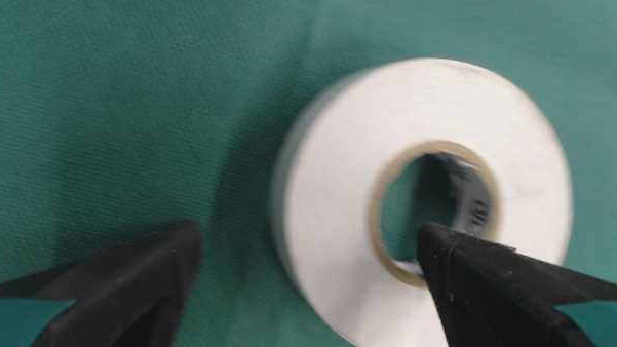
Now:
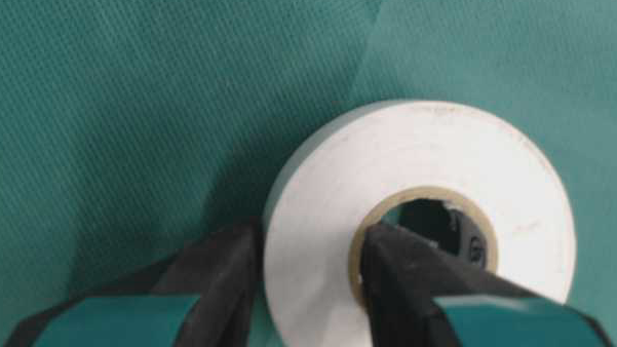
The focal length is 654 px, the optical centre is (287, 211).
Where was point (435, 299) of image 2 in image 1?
on the gripper
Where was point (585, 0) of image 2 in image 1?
[548, 11]
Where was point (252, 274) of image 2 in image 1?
on the gripper
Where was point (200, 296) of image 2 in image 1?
on the gripper
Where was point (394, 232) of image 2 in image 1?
on the gripper
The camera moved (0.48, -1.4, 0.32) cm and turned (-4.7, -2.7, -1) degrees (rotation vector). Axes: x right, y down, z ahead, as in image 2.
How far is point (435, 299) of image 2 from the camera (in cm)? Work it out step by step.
Same point in image 1: it moves with the camera, so can't triangulate
Depth ≈ 9.5 cm
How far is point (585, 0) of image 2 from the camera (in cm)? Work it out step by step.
Same point in image 1: (548, 11)
Lens distortion: small
Corrected for the turn = (548, 11) rotated by (4.7, 2.7, 1) degrees = (597, -49)
Disparity in y = -49 - 0 = -49 px
Pixels from centre = -49 - 211 = -260 px
Depth = (focal length * move down - pixels from centre * move ahead) / disparity = (654 * (-1.4) - (-260) * 0.32) / (-49) = (-915.6 - (-83.2)) / (-49) = -832.4 / (-49) = 17.0 cm
